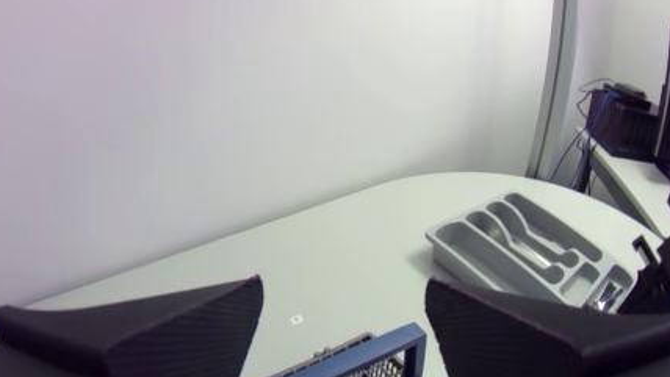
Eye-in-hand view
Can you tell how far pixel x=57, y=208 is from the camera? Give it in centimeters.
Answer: I'd say 49.2 centimeters.
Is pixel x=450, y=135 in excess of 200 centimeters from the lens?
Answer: No.
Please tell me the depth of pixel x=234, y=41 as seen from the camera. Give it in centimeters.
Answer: About 55.9 centimeters from the camera.
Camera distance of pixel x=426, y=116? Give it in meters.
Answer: 0.889 meters or so.
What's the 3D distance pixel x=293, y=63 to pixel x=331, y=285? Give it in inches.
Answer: That's roughly 16.1 inches.
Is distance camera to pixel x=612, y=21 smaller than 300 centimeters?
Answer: Yes.
